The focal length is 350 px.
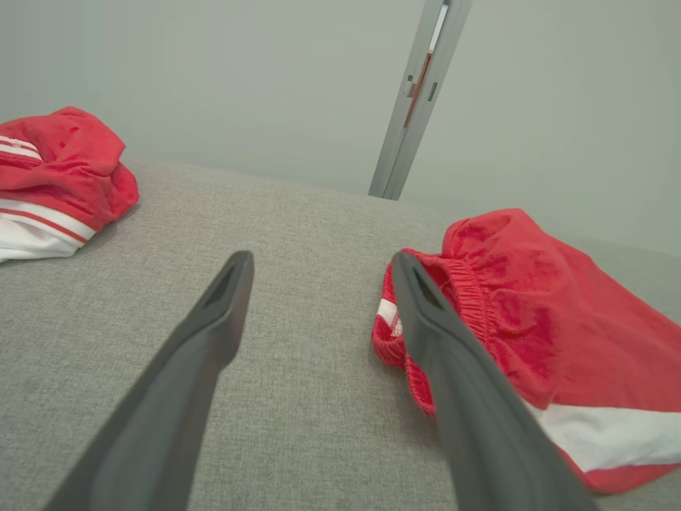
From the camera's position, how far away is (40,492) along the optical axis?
0.14 metres

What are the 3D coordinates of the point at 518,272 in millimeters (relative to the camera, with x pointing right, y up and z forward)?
(108, -10, 219)

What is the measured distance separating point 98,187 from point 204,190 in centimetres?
13.4

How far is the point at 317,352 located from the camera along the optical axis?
0.23m

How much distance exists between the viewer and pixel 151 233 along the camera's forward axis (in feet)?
0.94

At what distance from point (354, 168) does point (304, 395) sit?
2.034 ft

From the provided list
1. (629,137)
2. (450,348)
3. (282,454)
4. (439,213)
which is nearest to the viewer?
(450,348)

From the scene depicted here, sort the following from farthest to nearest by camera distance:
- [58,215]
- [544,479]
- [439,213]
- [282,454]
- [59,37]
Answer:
[59,37] > [439,213] > [58,215] > [282,454] > [544,479]

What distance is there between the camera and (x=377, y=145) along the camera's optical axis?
734mm

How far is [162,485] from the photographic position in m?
0.05

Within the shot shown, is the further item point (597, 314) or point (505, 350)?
point (597, 314)

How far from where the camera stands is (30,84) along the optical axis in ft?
1.98

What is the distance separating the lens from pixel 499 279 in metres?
0.22

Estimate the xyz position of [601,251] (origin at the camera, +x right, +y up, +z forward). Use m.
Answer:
(0.361, 0.006, 0.499)

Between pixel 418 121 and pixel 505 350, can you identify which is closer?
pixel 505 350

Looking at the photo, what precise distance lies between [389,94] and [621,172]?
57.5cm

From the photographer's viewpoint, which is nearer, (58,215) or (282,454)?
(282,454)

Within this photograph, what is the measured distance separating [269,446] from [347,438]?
4.3cm

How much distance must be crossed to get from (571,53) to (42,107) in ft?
3.43

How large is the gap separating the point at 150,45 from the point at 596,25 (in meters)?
0.82

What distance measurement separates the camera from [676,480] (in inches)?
8.83

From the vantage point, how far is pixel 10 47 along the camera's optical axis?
0.56 m

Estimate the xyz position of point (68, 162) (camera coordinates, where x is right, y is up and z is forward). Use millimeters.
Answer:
(-204, 70, 238)
